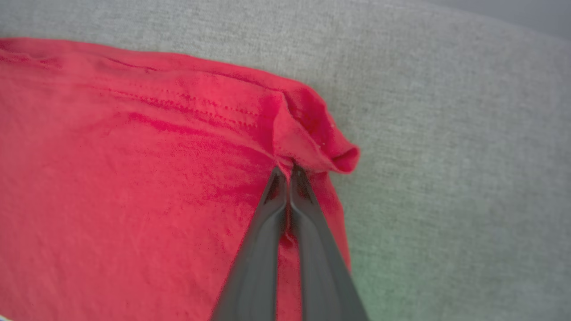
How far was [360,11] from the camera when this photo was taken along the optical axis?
0.341 feet

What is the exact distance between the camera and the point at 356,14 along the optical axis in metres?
0.103
